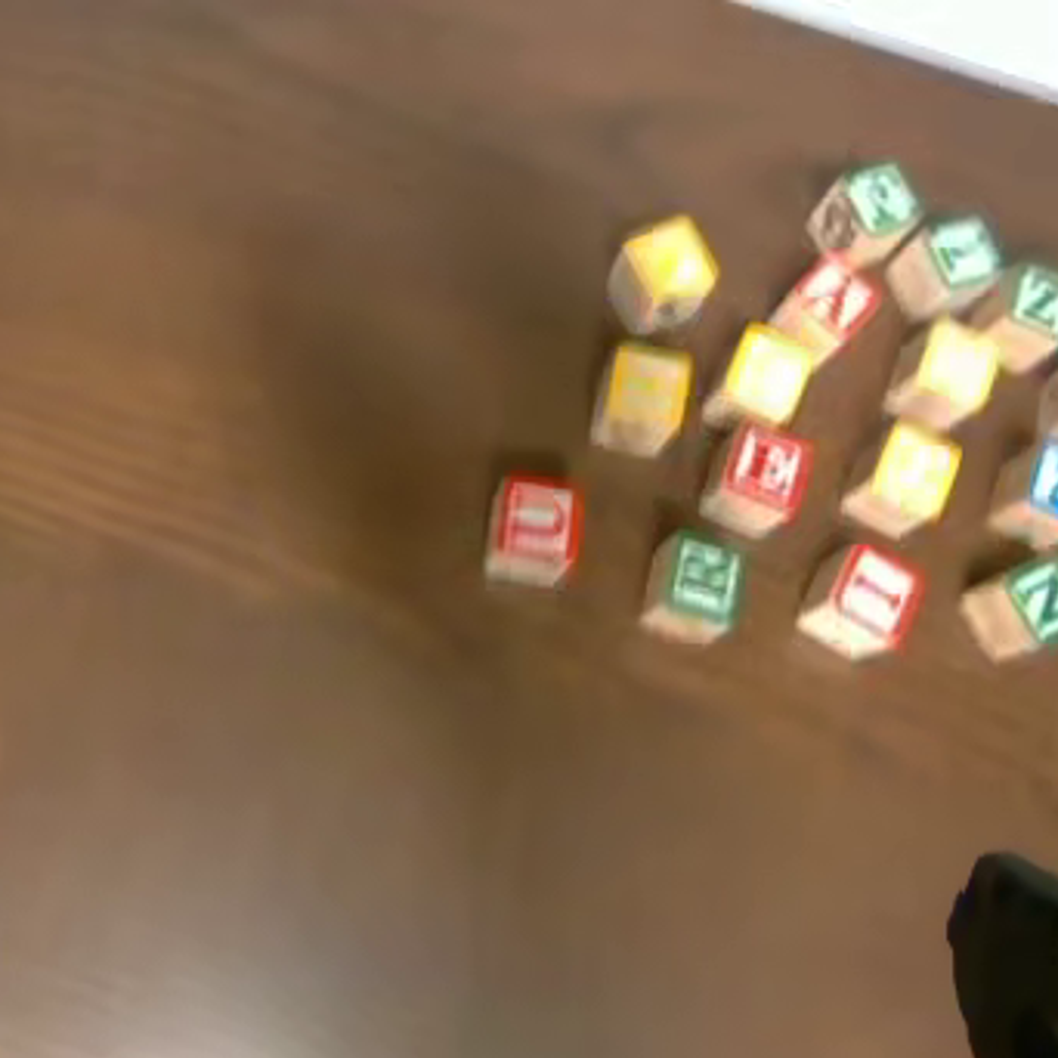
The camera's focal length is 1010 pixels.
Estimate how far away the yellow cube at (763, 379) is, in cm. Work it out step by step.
True size: about 3.8 cm
Edge pixels: (743, 420), (786, 338)
Apparent size = sqrt((786 - 743)^2 + (420 - 338)^2) = 93 px
Distance = focal length * true size / apparent size = 1010 * 3.8 / 93 = 41.3 cm
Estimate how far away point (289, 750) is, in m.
0.370
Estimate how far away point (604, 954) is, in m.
0.365
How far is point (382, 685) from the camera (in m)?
0.381
